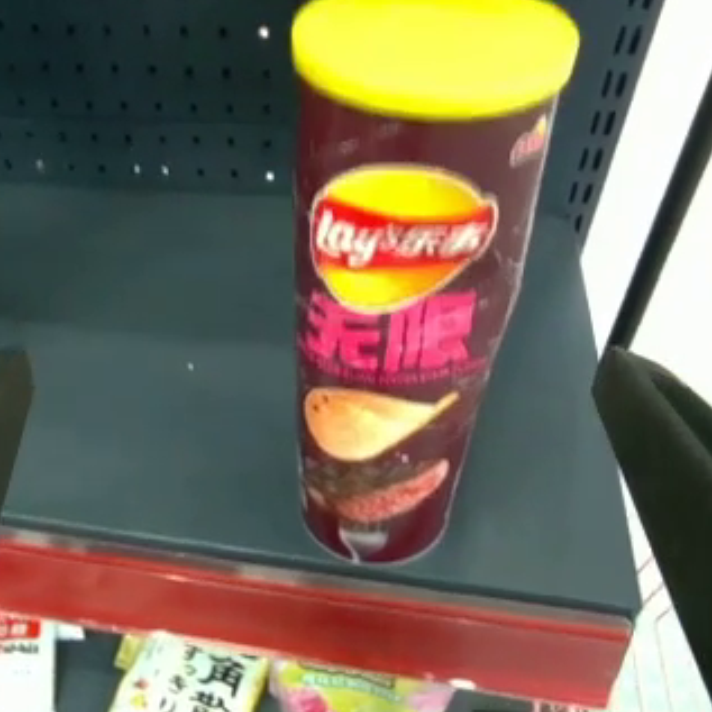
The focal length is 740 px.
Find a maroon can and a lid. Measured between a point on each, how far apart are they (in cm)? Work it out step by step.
Maroon can: at (418, 160), depth ≈ 17.1 cm
Lid: at (432, 55), depth ≈ 16.7 cm
Gap across the image ≈ 2.3 cm
Depth gap = 17.1 - 16.7 = 0.4 cm
Distance = sqrt(gap across the image^2 + depth gap^2) = sqrt(2.3^2 + 0.4^2) = 2.3 cm
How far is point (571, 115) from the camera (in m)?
0.450
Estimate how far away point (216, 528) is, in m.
0.323
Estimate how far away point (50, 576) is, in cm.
32.7
